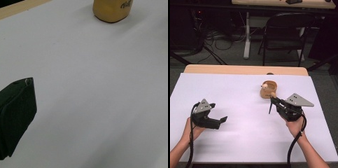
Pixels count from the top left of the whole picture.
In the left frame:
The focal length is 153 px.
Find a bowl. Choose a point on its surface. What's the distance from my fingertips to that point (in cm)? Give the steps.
Where the fingertips would meet: pixel (106, 86), depth ≈ 11.2 cm
Bowl: pixel (113, 9), depth ≈ 28.8 cm
Ahead = object depth - fingertip depth = 28.8 - 11.2 = 17.6 cm
Right of the fingertips ≈ 2.8 cm
Down from the fingertips ≈ -14.4 cm
Total distance = √(ahead² + right² + down²) = √(17.6² + 2.8² + (-14.4)²) = 22.9 cm
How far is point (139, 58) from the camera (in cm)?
24.6
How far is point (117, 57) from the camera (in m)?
0.246
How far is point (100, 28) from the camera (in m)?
0.299
